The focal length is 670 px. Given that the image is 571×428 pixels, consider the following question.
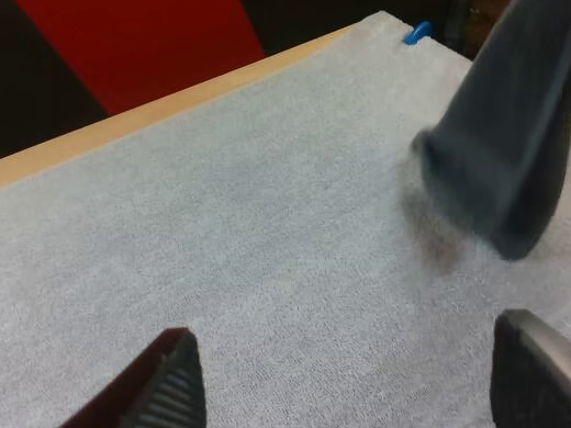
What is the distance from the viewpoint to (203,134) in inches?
27.36

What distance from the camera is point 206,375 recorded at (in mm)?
496

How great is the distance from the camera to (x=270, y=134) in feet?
2.29

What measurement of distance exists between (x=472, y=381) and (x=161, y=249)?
27.8 centimetres

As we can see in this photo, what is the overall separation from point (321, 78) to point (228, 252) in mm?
282

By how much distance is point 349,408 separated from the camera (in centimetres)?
47.9

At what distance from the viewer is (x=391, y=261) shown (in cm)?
57.6

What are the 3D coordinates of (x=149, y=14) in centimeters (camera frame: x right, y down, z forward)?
(-18.7, -27.5, 93.5)

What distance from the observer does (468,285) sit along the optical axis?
21.98 inches

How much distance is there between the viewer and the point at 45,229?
0.60 meters

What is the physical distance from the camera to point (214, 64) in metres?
1.05

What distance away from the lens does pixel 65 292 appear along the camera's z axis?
55.1 cm

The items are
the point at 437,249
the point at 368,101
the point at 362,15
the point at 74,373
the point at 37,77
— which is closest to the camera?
the point at 74,373

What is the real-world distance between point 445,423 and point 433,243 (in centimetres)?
17.3

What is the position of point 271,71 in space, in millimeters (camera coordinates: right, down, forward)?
(-16, -165, 779)

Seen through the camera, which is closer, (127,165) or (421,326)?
(421,326)

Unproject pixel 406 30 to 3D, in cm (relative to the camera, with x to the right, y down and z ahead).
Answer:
(14.8, -22.4, 81.2)

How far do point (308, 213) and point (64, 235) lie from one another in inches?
8.47

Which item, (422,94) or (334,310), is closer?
(334,310)

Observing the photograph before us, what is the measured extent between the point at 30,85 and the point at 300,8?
1.422 ft

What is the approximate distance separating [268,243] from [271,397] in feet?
0.49

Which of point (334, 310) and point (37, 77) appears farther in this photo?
point (37, 77)

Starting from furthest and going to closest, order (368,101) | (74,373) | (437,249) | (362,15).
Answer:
(362,15), (368,101), (437,249), (74,373)
